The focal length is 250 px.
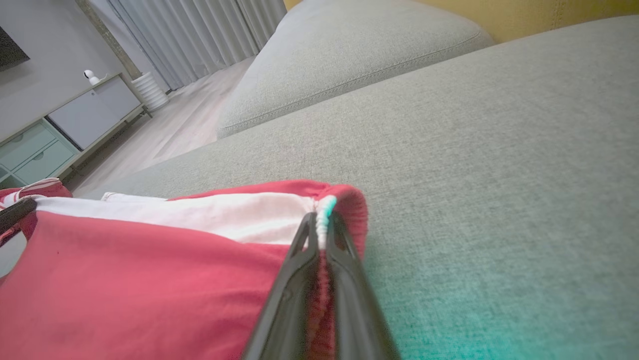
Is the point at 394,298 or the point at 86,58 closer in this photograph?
the point at 394,298

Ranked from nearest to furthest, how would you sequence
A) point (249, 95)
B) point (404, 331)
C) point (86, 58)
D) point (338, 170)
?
point (404, 331) → point (338, 170) → point (249, 95) → point (86, 58)

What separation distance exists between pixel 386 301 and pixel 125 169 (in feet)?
6.933

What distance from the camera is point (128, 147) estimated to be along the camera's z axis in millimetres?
2067

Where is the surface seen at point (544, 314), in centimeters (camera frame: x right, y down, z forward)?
(7.3, 3.7, 7.6)

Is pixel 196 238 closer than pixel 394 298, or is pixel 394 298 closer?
pixel 394 298

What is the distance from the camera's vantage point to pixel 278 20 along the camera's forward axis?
9.753 ft

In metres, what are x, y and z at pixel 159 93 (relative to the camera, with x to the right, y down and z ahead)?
(-1.887, -1.260, 2.846)

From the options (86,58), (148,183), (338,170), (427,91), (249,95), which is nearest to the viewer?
(338,170)

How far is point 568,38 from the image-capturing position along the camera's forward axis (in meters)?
0.211

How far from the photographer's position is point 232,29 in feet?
9.937

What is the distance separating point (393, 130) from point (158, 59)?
4.226m

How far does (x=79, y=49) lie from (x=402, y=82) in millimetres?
3504

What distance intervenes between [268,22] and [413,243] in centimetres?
369.9

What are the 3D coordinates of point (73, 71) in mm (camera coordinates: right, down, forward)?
(-2352, -1225, 2212)

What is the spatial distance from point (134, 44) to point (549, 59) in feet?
13.926

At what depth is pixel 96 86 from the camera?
205.5cm

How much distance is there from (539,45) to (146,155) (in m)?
2.083

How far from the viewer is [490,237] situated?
98mm

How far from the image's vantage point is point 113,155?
2060 mm

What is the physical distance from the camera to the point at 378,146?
0.165 m

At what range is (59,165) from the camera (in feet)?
5.517

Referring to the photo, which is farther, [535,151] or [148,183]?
[148,183]
